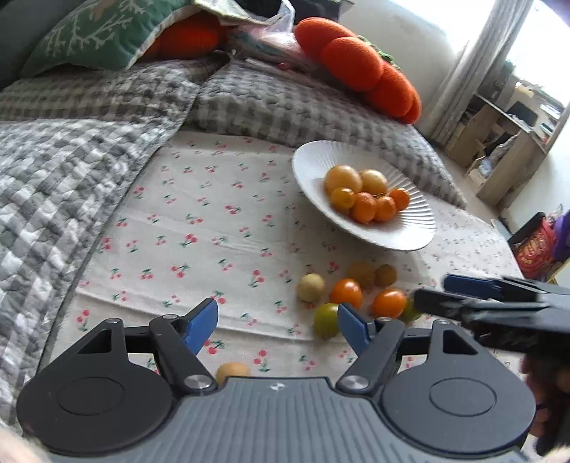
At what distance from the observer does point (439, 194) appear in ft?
1.530

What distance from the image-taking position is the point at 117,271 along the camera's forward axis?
0.208 m

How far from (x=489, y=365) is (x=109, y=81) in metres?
0.521

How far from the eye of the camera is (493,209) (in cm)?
158.2

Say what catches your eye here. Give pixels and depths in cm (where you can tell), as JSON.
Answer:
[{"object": "green patterned cushion", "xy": [103, 36]}, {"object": "grey checked quilt", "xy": [89, 135], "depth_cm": 23.2}, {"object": "cherry-print sheet", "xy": [200, 228], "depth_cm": 26.6}]

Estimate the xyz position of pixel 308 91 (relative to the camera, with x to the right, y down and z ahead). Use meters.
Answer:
(0.064, -0.294, 0.449)

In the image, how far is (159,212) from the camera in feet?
0.865

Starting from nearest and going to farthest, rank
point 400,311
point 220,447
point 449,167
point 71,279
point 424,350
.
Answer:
point 220,447 → point 424,350 → point 71,279 → point 400,311 → point 449,167

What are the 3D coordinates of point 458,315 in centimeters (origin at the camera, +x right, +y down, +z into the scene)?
(12.1, 4.7, 14.1)

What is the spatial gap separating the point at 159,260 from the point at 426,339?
0.723ft

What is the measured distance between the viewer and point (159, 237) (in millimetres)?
245

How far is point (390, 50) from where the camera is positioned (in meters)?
1.641

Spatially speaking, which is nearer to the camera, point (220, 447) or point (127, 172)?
point (220, 447)

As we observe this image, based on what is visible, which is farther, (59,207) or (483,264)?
(483,264)

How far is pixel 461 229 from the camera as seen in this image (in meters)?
0.439

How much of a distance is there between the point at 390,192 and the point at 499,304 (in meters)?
0.244

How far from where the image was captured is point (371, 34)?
156.8 cm

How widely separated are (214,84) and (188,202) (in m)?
0.239
